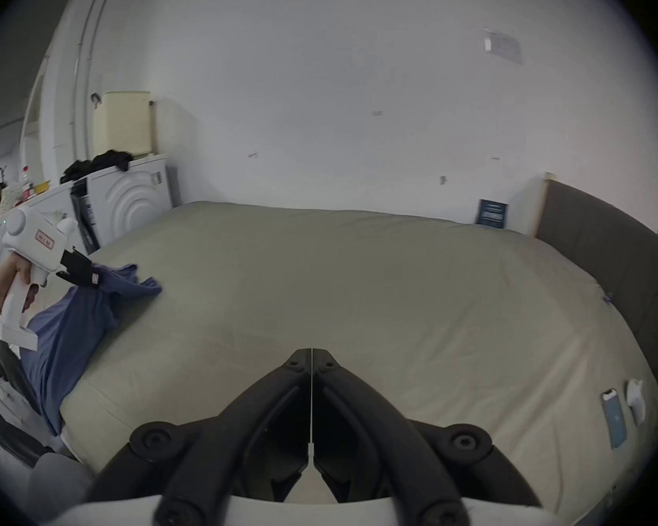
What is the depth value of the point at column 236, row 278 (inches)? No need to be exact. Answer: About 20 in.
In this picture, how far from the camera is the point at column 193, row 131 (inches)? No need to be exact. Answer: Approximately 41 in.
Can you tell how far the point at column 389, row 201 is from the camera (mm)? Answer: Its depth is about 1039 mm.
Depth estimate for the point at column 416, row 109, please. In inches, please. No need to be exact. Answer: About 32 in from the camera.
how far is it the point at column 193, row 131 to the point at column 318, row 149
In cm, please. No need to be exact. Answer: roughly 82 cm
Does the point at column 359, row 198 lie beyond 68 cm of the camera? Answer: yes
